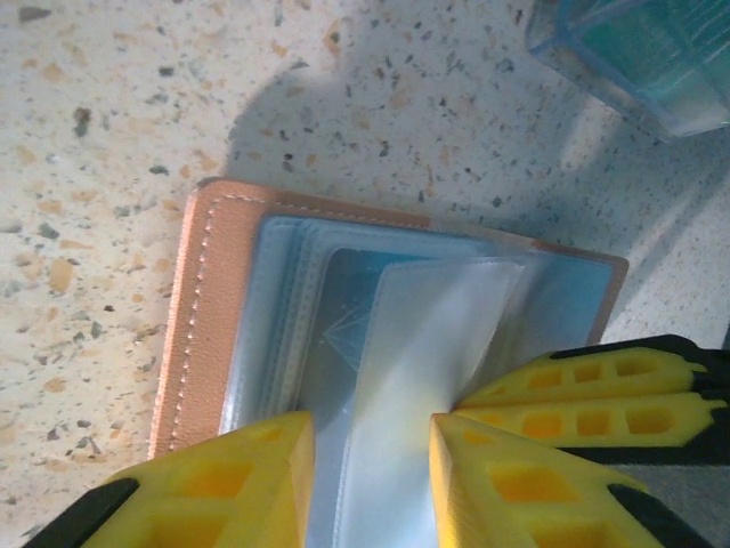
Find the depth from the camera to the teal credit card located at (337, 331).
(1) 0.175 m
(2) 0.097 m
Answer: 2
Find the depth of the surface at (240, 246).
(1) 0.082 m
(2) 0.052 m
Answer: 1
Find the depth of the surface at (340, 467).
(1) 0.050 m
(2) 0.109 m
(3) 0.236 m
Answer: 2
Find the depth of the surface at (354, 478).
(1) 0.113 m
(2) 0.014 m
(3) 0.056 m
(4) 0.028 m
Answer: 1
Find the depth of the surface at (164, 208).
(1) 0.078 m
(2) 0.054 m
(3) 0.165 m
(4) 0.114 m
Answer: 1
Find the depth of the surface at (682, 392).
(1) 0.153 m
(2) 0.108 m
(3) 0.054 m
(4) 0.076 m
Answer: 2
